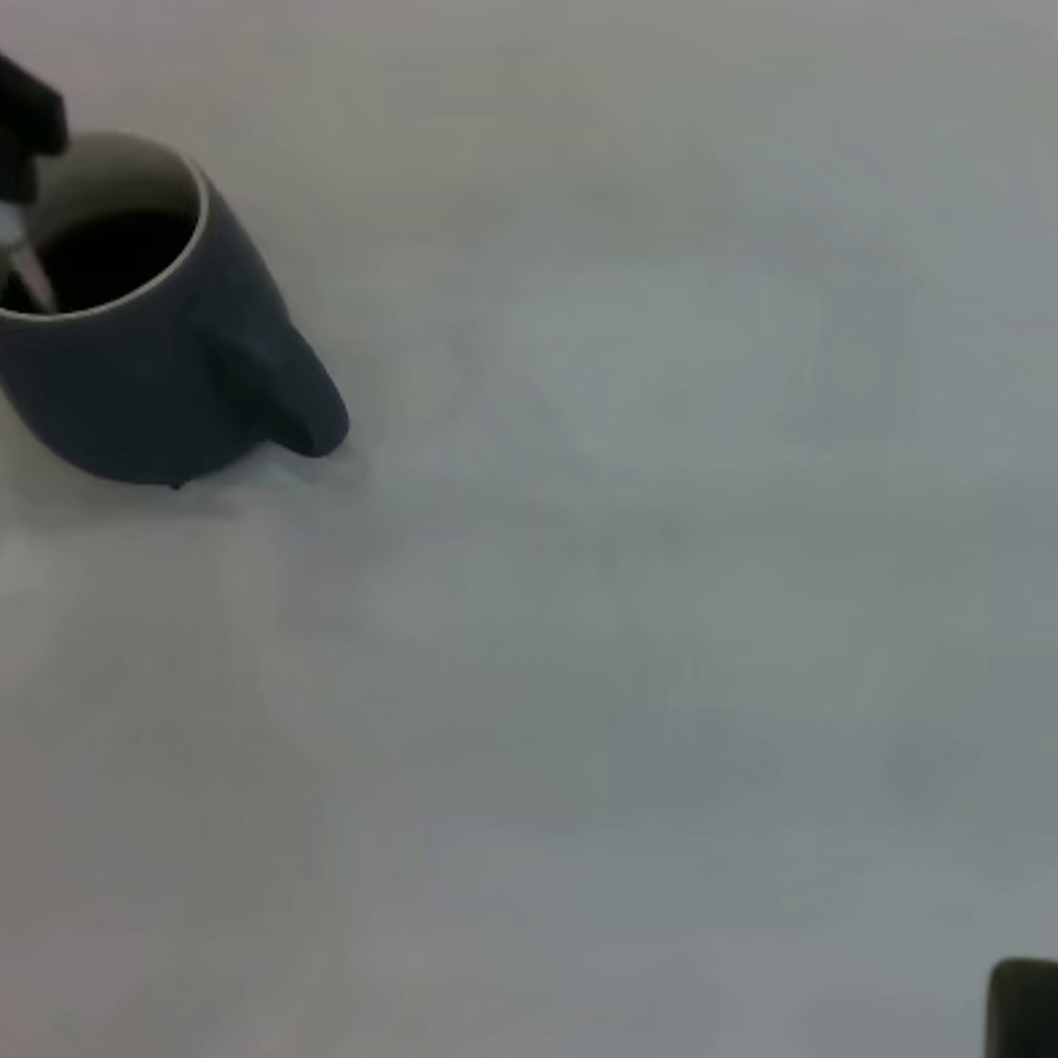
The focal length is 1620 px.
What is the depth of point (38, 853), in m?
0.500
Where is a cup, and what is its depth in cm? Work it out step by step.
Pixel: (151, 387)
Endpoints: (14, 404), (262, 260)
Apparent size = √((262 − 14)² + (404 − 260)²) = 287 px
True size ≈ 9.2 cm
Depth = focal length × true size / apparent size = 1620 × 9.2 / 287 = 51.9 cm
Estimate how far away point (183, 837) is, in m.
0.503
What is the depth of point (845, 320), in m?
0.605
